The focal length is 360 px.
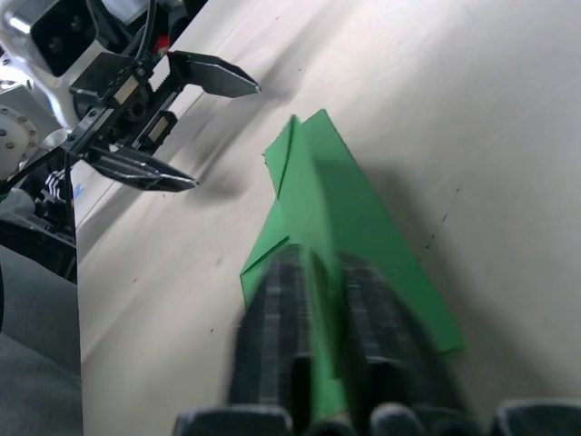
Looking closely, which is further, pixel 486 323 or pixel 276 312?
pixel 486 323

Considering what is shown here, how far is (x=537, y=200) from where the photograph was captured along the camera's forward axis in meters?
0.10

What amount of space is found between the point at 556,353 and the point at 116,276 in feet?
0.82

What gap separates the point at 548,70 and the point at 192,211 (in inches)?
7.61

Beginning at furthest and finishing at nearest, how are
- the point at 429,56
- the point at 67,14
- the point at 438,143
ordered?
1. the point at 67,14
2. the point at 429,56
3. the point at 438,143

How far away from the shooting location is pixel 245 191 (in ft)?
0.66

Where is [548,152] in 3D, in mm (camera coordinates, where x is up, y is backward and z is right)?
(18, -102, 75)

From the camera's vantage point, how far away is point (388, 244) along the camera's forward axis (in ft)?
0.38

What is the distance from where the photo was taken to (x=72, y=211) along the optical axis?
1.312ft

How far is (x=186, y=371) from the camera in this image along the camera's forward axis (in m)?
0.16

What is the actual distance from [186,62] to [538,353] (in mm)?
248

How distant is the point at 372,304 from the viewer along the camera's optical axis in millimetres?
71

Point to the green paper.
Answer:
(337,199)

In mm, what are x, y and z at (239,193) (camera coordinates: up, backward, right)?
(12, -205, -30)

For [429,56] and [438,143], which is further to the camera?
[429,56]

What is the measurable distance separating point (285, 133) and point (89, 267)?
0.750ft

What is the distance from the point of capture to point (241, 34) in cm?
35.3

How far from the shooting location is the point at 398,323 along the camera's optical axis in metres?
0.07
